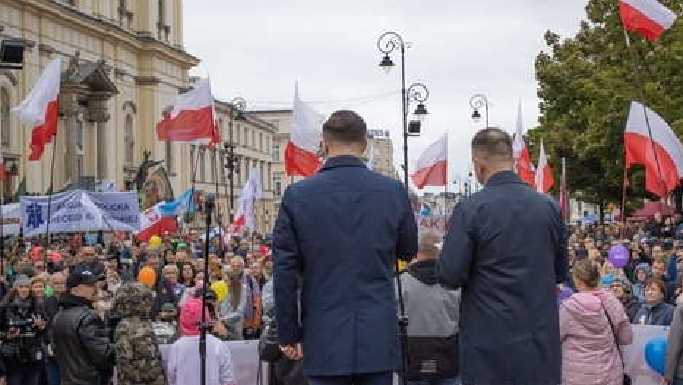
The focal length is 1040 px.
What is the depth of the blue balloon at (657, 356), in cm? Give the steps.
Edge pixels: (663, 336), (659, 374)
Actual size ~ 33.8 cm
Apparent size = sqrt((663 - 659)**2 + (374 - 336)**2) = 38 px
Distance from the camera = focal length * actual size / apparent size = 1040 * 33.8 / 38 = 925.1 cm
